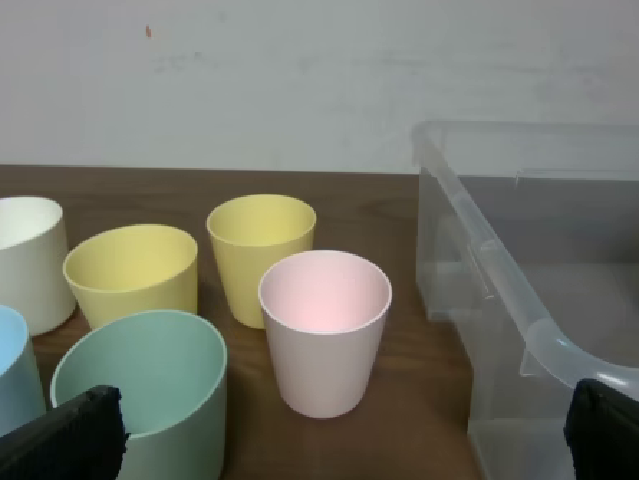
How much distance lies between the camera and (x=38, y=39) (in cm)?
53.0

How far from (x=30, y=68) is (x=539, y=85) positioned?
59.1cm

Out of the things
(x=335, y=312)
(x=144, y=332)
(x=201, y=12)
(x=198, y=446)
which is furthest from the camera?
(x=201, y=12)

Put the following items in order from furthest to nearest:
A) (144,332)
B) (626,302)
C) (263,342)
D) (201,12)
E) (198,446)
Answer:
(201,12)
(626,302)
(263,342)
(144,332)
(198,446)

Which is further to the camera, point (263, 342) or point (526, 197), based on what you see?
point (526, 197)

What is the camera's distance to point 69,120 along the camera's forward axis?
0.577 meters

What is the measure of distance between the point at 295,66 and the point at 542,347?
455 millimetres

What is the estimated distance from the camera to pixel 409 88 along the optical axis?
1.775ft

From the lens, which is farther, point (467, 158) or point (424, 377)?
point (467, 158)

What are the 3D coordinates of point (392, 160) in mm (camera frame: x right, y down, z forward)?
(93, -101, 589)

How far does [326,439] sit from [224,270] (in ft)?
0.426

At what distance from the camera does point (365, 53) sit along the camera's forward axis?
523 millimetres

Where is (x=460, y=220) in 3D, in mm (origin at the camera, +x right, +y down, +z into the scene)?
(72, -10, 237)

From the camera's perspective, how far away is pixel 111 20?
517 mm

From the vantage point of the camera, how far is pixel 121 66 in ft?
1.777

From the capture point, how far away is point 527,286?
184mm

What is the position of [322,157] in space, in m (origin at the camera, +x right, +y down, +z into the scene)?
(0.004, -0.104, 0.590)

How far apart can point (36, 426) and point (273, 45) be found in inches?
20.13

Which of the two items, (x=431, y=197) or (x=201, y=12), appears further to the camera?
(x=201, y=12)

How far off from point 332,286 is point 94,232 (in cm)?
29.1

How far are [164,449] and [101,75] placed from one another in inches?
19.16

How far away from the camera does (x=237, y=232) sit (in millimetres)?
360

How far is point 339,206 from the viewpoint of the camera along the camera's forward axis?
0.526 metres
